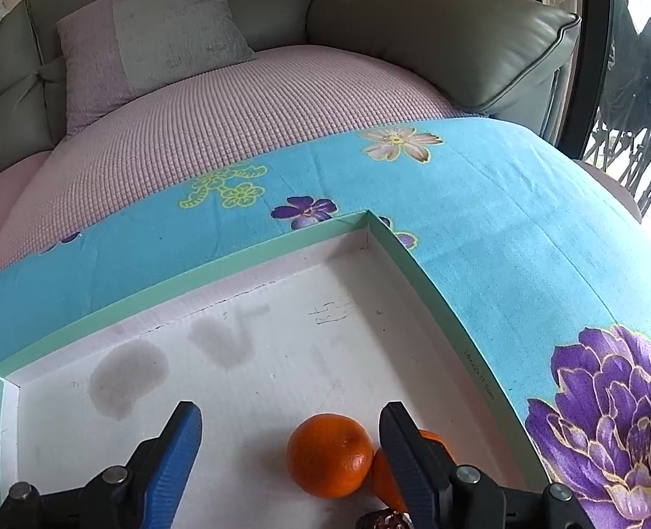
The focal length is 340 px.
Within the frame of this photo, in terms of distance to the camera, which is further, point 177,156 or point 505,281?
point 177,156

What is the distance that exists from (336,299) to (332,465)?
101 millimetres

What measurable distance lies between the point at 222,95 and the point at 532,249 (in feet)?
1.43

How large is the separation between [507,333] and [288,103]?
35.5 centimetres

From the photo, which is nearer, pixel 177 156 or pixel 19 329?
pixel 19 329

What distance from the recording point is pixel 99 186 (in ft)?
1.11

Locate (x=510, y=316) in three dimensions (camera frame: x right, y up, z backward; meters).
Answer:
(0.110, -0.026, -0.179)

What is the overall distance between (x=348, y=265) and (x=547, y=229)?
16.2 cm

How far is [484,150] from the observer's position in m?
0.30

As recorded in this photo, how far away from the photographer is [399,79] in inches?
17.21

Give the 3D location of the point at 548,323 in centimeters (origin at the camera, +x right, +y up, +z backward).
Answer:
(13.5, -2.9, -17.2)

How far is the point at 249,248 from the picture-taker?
0.19 metres

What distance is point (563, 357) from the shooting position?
156mm

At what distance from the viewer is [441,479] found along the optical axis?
67mm

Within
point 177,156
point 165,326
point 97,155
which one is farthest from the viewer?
point 97,155

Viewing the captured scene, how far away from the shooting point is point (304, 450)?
0.12 m

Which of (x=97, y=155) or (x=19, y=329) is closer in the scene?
(x=19, y=329)

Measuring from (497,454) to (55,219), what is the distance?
47.7 centimetres

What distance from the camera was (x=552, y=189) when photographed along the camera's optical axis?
0.26 metres

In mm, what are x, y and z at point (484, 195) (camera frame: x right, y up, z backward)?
(129, 59, -253)

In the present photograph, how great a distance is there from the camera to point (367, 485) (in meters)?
0.13

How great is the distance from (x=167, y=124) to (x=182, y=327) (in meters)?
0.34

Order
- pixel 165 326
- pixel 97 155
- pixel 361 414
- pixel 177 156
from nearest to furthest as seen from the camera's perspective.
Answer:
1. pixel 361 414
2. pixel 165 326
3. pixel 177 156
4. pixel 97 155
